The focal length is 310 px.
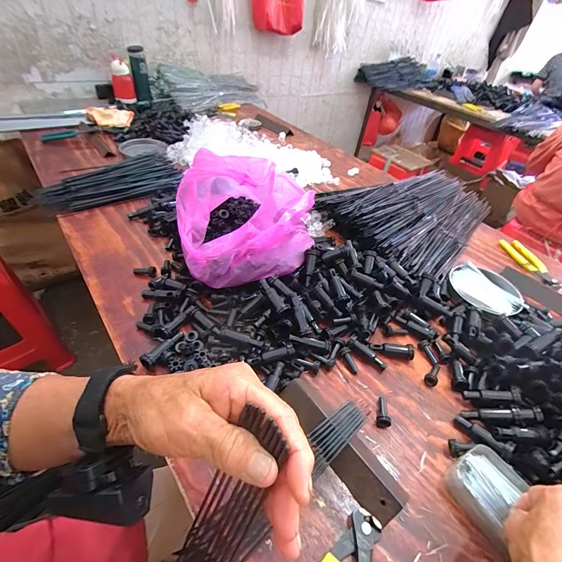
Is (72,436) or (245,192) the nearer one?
(72,436)

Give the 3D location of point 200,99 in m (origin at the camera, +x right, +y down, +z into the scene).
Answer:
(-0.353, -0.796, 1.353)

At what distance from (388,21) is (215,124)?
172.7 centimetres

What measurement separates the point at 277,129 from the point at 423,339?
1.016 metres

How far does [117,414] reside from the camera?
222 mm

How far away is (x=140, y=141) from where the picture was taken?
0.963 m

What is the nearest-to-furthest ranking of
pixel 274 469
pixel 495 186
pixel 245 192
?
pixel 274 469
pixel 245 192
pixel 495 186

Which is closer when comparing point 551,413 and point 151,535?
point 551,413

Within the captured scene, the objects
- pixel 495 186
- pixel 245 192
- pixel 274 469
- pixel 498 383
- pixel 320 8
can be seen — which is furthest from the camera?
pixel 495 186

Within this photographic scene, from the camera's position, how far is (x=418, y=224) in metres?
0.724

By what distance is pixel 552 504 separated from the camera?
10.12 inches

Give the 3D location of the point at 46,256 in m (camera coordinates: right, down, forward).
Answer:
(-0.995, -0.105, 1.332)

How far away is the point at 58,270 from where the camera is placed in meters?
1.395

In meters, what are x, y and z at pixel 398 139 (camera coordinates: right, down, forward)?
(0.973, -1.169, 2.524)

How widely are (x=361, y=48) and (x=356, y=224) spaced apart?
198.4 cm

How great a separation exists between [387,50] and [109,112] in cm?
204.0

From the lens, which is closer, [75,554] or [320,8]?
[75,554]

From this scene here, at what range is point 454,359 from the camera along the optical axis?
1.568ft

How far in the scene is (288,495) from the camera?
0.183m

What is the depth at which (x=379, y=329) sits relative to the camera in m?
0.518

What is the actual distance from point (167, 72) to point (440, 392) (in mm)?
1594

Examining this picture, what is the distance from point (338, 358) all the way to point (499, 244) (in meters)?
0.582

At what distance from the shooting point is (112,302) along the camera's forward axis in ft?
1.665
